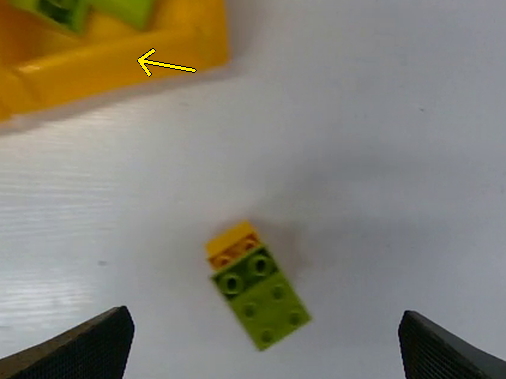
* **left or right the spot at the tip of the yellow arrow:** Left
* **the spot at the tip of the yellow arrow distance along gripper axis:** 153 millimetres
